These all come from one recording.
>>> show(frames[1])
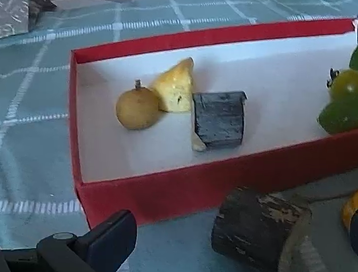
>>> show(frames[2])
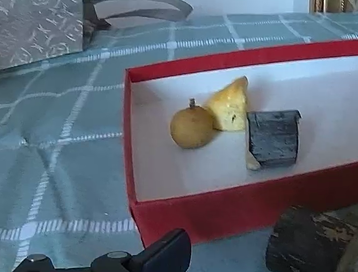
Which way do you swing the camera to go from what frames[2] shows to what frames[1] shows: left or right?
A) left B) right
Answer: B
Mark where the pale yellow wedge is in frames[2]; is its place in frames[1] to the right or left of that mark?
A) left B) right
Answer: A
